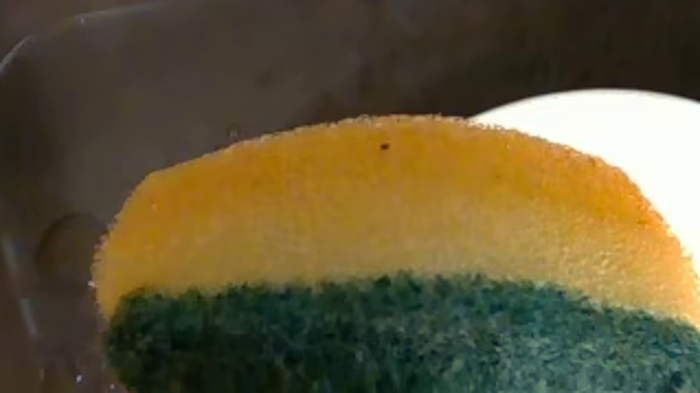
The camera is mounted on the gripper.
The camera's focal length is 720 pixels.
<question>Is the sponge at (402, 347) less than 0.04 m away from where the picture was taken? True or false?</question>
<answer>False</answer>
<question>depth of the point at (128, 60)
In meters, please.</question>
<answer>It's about 0.194 m away.</answer>
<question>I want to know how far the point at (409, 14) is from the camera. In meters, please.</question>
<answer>It's about 0.197 m away.</answer>
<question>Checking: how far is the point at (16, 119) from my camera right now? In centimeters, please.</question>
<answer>The point at (16, 119) sits about 19.3 cm away.</answer>
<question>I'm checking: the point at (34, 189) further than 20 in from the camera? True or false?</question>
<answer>False</answer>
